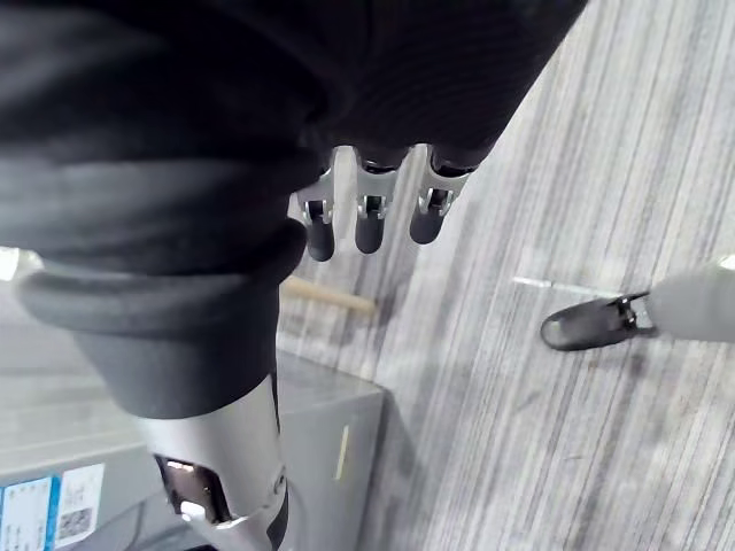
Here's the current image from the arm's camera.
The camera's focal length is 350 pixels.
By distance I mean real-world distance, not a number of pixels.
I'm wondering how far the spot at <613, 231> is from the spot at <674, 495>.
15.8 inches
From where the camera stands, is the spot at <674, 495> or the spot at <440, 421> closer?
The spot at <674, 495>
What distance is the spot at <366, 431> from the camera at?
26.9 inches
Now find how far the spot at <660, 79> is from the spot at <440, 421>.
27.3 inches
